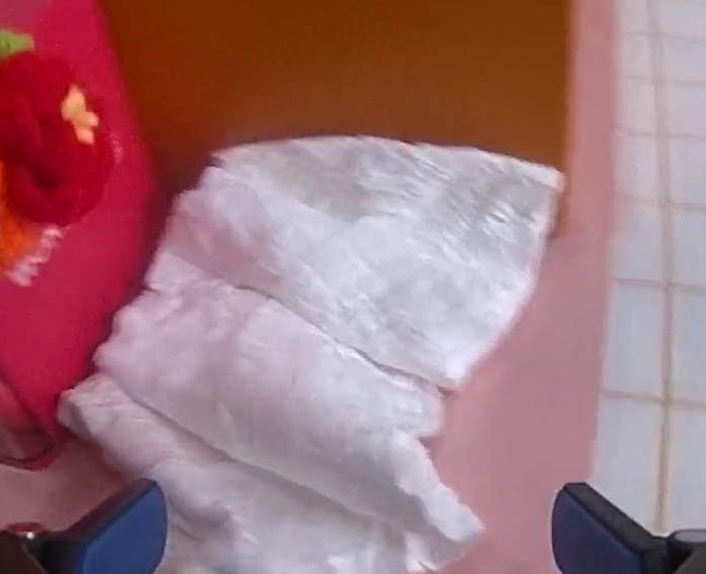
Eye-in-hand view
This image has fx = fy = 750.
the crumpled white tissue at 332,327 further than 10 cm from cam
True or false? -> true
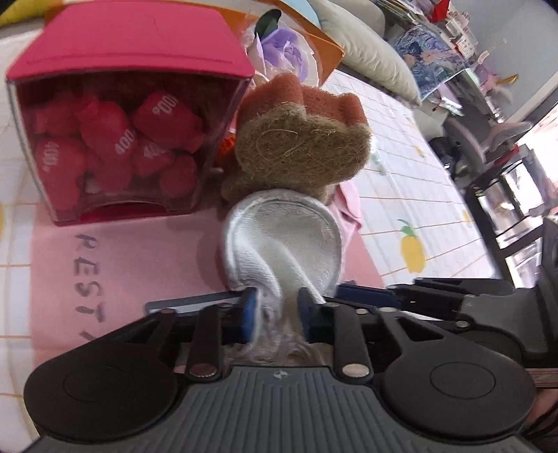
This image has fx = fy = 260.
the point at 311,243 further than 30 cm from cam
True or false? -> false
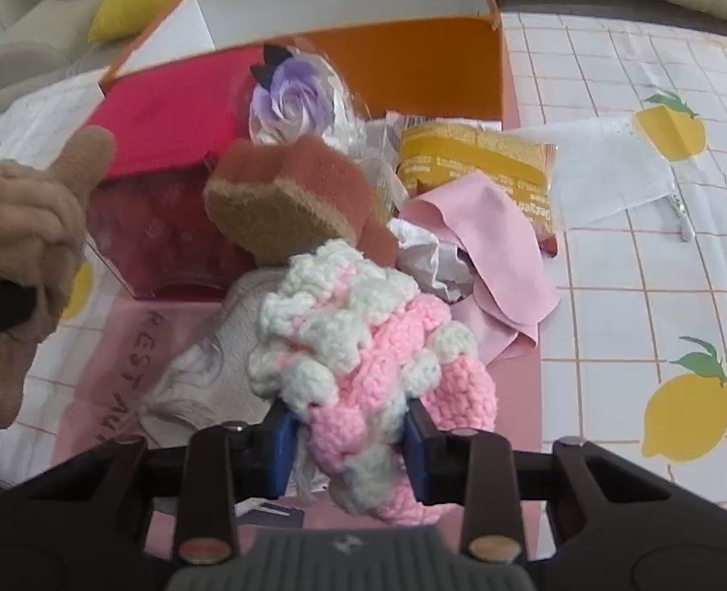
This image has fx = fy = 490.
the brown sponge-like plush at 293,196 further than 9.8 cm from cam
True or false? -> true
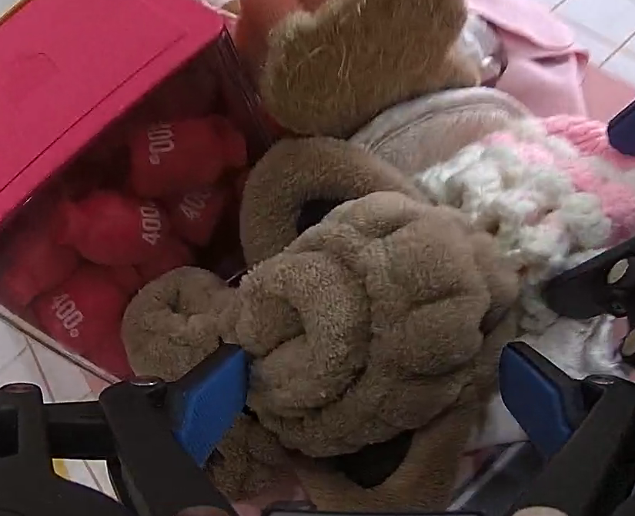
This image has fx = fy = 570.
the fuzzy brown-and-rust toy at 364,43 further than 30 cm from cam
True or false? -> false
